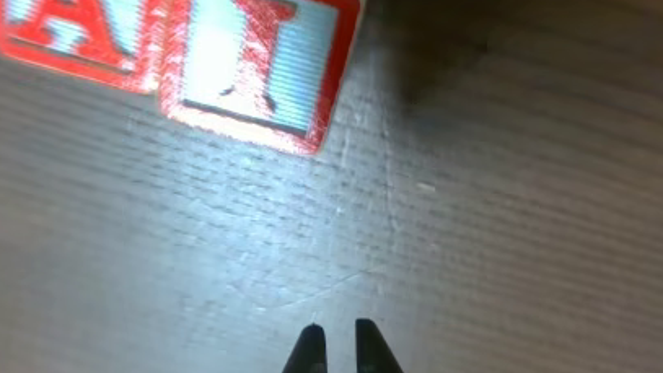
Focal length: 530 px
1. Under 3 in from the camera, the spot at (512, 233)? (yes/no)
no
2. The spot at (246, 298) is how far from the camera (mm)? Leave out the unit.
151
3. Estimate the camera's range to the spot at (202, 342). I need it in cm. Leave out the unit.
16.2
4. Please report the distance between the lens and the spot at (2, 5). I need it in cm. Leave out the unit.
8.3
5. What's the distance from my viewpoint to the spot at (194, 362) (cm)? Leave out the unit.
16.7
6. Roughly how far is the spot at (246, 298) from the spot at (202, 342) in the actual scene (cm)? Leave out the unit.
2.4
